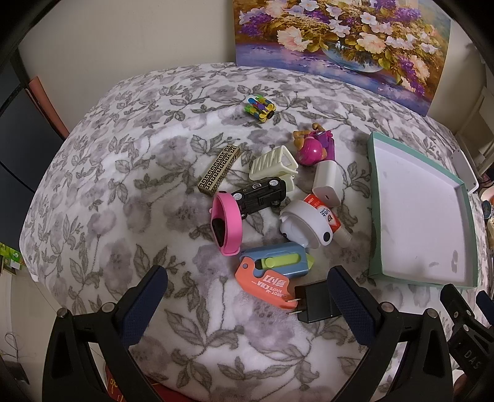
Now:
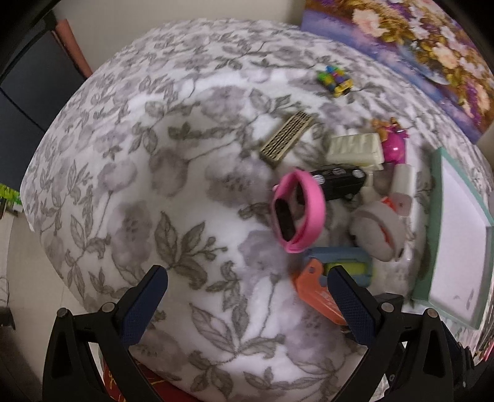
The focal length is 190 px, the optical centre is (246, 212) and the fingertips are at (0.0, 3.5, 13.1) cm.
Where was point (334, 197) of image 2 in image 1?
[262, 206]
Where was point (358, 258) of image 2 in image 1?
[289, 250]
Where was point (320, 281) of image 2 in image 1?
[254, 274]
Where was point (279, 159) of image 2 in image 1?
[213, 188]
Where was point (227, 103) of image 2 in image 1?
[174, 153]
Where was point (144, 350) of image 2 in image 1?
[137, 356]
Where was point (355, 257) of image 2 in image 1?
[286, 250]
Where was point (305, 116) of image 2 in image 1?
[232, 148]
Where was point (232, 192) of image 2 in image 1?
[183, 220]
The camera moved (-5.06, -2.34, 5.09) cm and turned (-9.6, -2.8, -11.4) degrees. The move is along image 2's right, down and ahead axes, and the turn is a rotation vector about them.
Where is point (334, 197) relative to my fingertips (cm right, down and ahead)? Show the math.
Same point in image 1: (262, 206)
Lens distortion: too large to triangulate
Depth by eye ≈ 16.2 cm
Right of the camera ≈ 8.1 cm
Down from the camera ≈ -1.4 cm
Offset = (right, down, depth) - fingertips = (8.1, -1.4, 16.2) - (0.0, 3.5, 13.1) = (8.1, -4.9, 3.1) cm
Would closing now pinch that exact spot? no
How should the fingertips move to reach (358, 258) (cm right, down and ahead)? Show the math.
Same point in image 1: (289, 250)
Lens distortion: too large to triangulate
Depth by eye ≈ 14.2 cm
Right of the camera ≈ 9.8 cm
Down from the camera ≈ 4.0 cm
Offset = (right, down, depth) - fingertips = (9.8, 4.0, 14.2) - (0.0, 3.5, 13.1) = (9.8, 0.5, 1.1) cm
Would closing now pinch that exact spot? no
